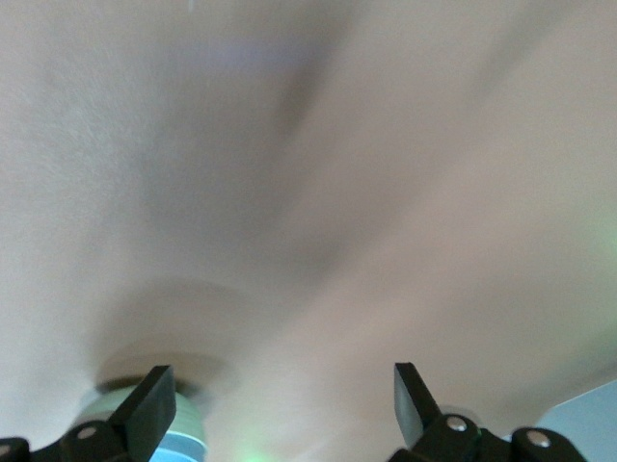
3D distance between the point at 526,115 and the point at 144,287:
27.2 cm
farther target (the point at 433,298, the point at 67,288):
The point at 433,298
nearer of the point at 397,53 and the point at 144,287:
The point at 397,53
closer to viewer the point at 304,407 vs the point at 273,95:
The point at 273,95
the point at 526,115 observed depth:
21.0 cm
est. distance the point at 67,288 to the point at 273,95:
20.0 cm
